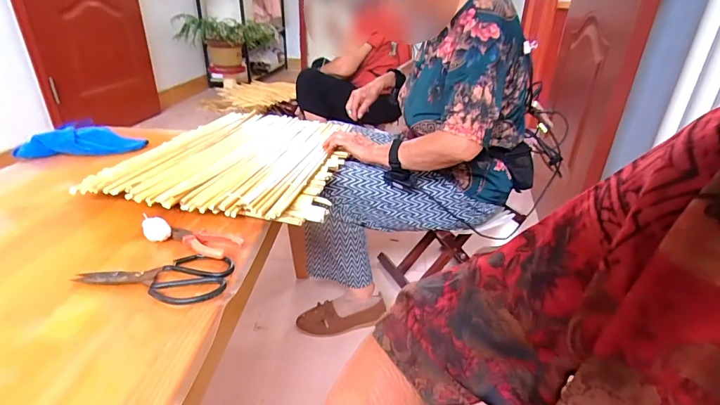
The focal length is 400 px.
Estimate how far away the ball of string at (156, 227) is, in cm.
60.5
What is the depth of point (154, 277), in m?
0.52
